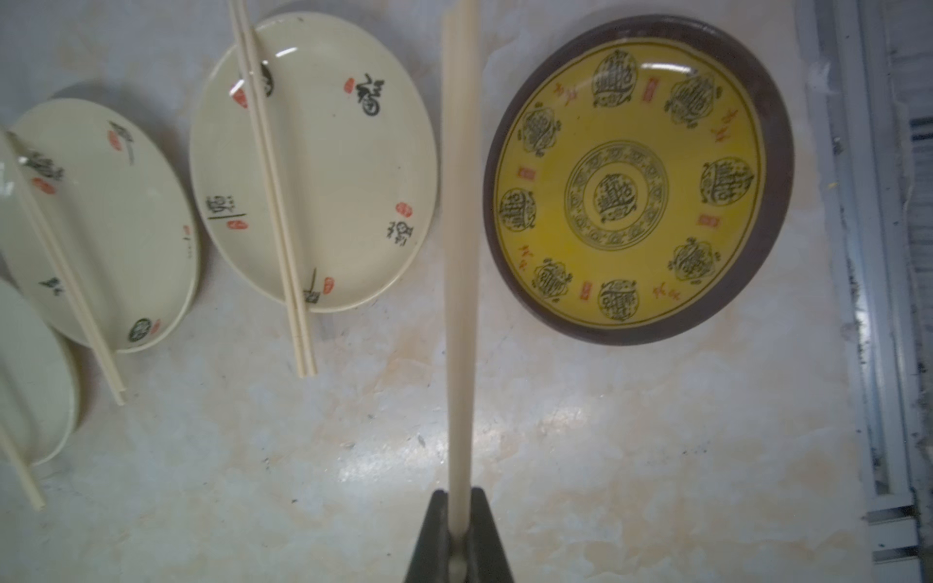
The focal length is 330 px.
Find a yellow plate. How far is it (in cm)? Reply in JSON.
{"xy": [777, 151], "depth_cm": 15.8}
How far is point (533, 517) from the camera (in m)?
0.231
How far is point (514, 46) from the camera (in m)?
0.177
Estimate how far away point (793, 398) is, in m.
0.192
